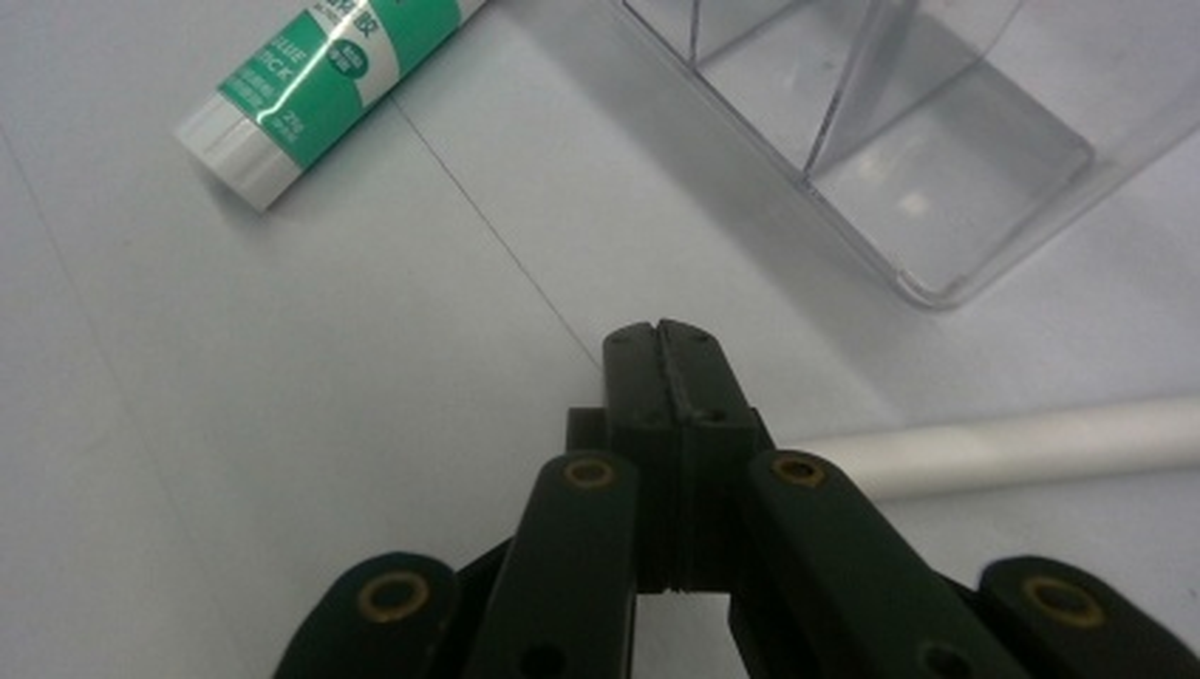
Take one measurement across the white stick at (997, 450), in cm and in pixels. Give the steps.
Actual size ≈ 1.2 cm
Edge pixels: (994, 423), (1002, 485)
Size in the image = √((1002 - 994)² + (485 - 423)²) = 63 px
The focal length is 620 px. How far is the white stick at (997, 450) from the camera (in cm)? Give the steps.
Distance = focal length × actual size / size in the image = 620 × 1.2 / 63 = 11.8 cm
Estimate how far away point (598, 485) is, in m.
0.068
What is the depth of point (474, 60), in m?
0.163
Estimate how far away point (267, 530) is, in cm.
12.9
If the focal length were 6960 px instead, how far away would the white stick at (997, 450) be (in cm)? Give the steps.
Distance = focal length × actual size / size in the image = 6960 × 1.2 / 63 = 132.6 cm
